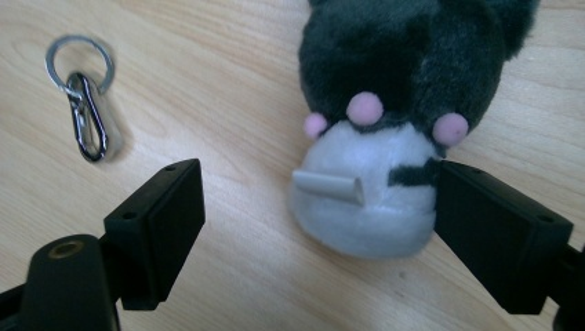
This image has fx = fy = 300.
3D distance between the spot at pixel (167,101) and the spot at pixel (487,120) - 15.2 centimetres
camera range to the carabiner at (86,109) - 15.3 centimetres
the spot at pixel (556,51) camera depth - 12.6 centimetres
